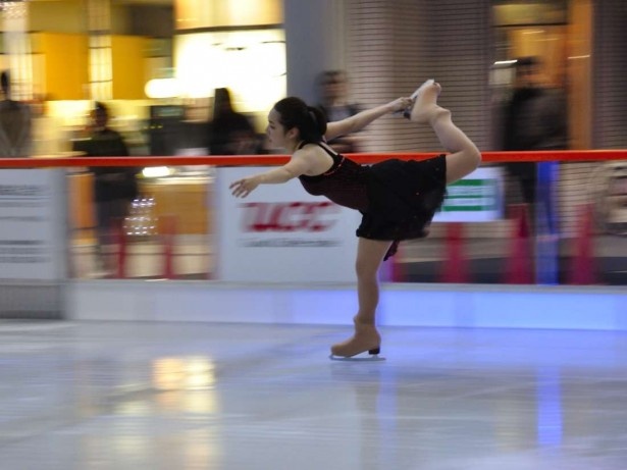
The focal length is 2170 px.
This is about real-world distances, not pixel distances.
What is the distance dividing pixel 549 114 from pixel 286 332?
142 inches

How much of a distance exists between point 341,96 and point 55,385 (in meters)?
6.64

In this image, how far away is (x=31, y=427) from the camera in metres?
10.9

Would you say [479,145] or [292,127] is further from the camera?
[479,145]

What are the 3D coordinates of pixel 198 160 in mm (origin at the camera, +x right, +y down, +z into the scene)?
(-856, -553, 16080)

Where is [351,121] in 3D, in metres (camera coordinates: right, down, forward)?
(0.23, -0.69, 13.18)

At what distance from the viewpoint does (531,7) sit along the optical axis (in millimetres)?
25841

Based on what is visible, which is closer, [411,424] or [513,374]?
[411,424]

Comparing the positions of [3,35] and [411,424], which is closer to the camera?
[411,424]

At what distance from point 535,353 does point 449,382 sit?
1.51 metres

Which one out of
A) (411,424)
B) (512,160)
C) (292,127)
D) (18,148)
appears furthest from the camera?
(18,148)

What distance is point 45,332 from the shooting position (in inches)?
625

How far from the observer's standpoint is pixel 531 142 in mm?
17978

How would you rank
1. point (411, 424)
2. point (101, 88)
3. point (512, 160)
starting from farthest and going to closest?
point (101, 88), point (512, 160), point (411, 424)

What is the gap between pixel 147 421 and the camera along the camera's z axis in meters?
11.0

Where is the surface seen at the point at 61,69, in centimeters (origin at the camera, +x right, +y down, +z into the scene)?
(-336, -221, 2893)

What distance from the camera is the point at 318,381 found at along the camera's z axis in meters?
12.6

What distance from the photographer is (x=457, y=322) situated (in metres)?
15.5

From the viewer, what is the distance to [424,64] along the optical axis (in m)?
25.7

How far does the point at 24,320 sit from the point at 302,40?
23.5 feet

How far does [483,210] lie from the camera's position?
15.2 meters

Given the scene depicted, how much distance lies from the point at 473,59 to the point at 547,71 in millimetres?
1111

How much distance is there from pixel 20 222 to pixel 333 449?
7039 millimetres
